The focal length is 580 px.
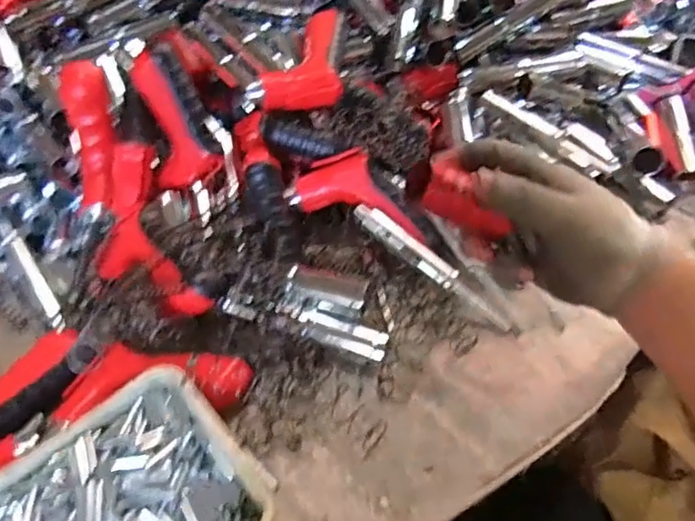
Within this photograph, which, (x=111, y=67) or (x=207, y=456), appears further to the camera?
(x=111, y=67)

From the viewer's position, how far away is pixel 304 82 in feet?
1.676

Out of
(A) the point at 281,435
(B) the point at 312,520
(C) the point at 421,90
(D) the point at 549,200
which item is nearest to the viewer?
(D) the point at 549,200

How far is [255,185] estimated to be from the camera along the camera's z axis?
0.483 metres

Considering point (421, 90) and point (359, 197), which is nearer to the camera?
point (359, 197)

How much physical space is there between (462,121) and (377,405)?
0.928ft

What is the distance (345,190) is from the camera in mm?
493

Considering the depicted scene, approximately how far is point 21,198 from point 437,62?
43.2 centimetres

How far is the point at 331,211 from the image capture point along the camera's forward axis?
510mm

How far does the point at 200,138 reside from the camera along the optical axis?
504 millimetres

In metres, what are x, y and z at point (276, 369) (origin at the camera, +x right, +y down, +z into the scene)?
(-0.054, 0.082, 0.440)

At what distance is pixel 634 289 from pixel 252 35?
16.43 inches

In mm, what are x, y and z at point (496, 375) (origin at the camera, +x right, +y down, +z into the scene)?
(111, 85, 437)

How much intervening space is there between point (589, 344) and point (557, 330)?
25 mm

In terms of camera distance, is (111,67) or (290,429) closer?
(290,429)

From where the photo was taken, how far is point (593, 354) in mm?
448

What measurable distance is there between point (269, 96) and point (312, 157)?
6.5 cm

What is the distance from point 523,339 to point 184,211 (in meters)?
0.306

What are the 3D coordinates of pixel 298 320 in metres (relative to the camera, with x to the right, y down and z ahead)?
(-0.036, 0.044, 0.425)

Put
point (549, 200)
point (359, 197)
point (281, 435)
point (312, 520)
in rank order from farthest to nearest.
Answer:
point (359, 197), point (281, 435), point (312, 520), point (549, 200)

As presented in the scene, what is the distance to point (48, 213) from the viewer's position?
0.521 metres

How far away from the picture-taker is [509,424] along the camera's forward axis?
16.25 inches

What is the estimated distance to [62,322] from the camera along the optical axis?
1.561 feet
